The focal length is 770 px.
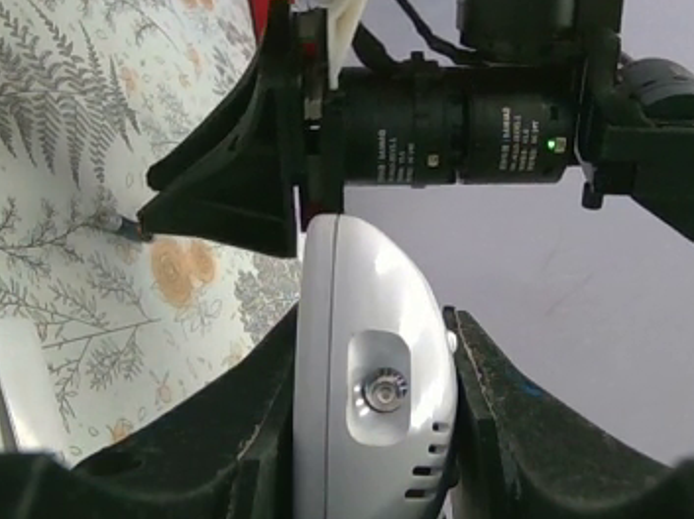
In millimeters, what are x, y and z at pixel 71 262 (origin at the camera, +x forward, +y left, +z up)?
(366, 127, -1)

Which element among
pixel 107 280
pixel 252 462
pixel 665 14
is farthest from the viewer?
pixel 665 14

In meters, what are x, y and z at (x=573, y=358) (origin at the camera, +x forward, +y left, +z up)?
(0.787, -0.234, -0.102)

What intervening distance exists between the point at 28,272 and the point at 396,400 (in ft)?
0.938

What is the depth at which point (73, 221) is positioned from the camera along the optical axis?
377mm

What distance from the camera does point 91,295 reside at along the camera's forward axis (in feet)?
1.221

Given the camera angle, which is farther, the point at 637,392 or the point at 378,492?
the point at 637,392

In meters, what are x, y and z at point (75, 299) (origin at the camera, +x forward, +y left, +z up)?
(0.361, 0.124, -0.018)

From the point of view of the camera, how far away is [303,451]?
0.277ft

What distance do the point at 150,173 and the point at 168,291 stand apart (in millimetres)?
75

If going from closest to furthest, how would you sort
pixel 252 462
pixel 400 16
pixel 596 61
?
pixel 252 462 < pixel 596 61 < pixel 400 16

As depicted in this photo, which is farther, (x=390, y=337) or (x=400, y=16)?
(x=400, y=16)

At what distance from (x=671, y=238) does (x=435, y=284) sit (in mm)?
247

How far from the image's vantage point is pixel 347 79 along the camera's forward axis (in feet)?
1.125

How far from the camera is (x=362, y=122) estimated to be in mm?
338

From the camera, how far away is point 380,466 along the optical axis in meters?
0.085

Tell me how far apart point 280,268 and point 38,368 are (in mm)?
307

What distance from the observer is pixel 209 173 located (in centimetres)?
36.0

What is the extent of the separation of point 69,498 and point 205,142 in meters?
0.351

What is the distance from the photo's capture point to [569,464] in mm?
73

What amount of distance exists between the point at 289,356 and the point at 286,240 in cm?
26.6

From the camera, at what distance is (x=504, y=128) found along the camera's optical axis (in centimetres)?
33.9

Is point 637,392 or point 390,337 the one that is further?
point 637,392
